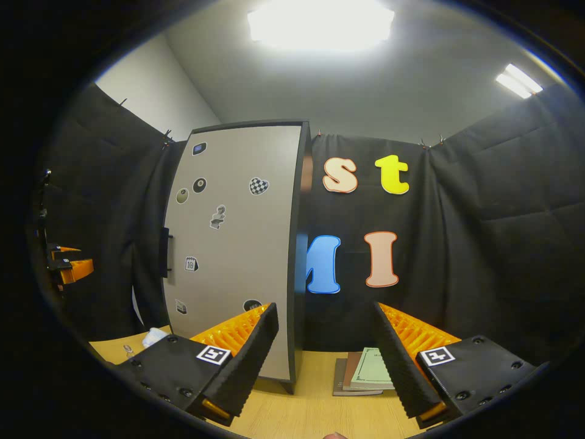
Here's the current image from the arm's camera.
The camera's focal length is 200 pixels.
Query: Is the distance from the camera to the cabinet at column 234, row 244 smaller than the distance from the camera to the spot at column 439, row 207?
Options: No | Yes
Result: Yes
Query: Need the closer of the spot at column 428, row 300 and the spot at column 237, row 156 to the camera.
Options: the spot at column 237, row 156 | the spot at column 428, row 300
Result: the spot at column 237, row 156
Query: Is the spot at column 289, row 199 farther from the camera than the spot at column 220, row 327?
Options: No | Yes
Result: Yes
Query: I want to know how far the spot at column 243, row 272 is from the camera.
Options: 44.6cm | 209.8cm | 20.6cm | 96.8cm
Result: 44.6cm
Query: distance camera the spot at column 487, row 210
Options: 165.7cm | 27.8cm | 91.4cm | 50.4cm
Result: 50.4cm
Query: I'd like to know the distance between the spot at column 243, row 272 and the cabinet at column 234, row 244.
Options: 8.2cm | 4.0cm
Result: 8.2cm
